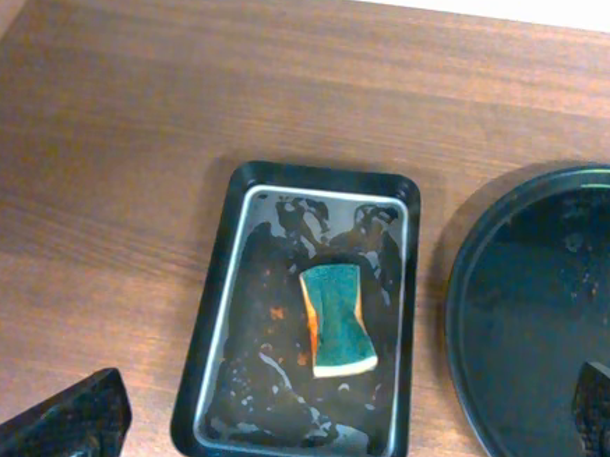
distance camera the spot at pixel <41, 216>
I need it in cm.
50.2

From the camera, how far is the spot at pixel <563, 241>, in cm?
43.6

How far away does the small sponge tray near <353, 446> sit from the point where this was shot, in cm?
37.6

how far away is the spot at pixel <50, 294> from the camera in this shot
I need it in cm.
46.4

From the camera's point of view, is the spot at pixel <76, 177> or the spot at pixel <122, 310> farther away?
spot at pixel <76, 177>

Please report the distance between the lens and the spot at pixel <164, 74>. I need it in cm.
57.7

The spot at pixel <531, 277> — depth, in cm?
42.4

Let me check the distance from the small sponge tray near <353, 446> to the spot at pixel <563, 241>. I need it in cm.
28.7

